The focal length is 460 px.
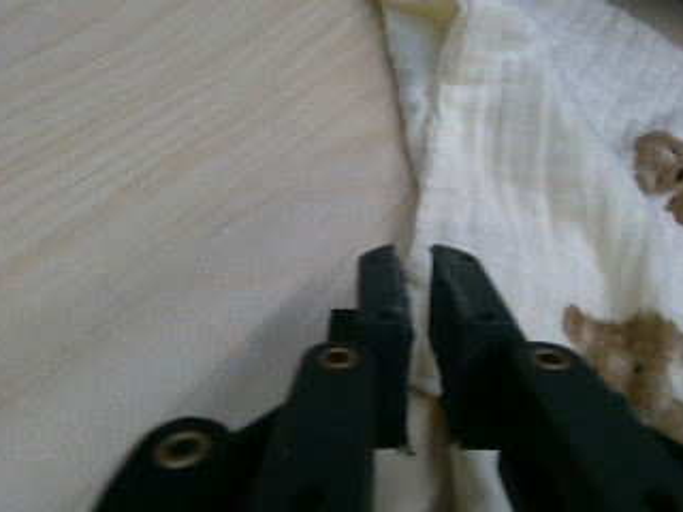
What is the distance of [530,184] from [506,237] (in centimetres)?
2.5

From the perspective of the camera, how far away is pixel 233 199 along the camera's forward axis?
0.471 feet

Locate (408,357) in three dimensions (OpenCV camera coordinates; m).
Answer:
(0.012, 0.017, 0.079)

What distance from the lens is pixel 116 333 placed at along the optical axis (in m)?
0.120

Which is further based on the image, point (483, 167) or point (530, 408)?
point (483, 167)

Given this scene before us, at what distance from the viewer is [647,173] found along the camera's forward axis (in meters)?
0.163

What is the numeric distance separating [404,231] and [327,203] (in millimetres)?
26

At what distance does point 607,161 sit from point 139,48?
0.166 metres

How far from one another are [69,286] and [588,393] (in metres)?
0.122

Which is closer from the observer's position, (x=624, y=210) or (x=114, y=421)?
(x=114, y=421)

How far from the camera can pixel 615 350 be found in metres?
0.115

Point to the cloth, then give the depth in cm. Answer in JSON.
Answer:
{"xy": [562, 182], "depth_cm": 14.3}

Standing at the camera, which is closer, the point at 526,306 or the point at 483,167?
the point at 526,306

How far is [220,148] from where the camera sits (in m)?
0.152

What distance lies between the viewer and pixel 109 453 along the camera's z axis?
0.107m

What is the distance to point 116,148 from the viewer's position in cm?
14.8

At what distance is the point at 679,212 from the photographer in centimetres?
16.3

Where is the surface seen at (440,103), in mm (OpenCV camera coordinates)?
(35, -54, 162)
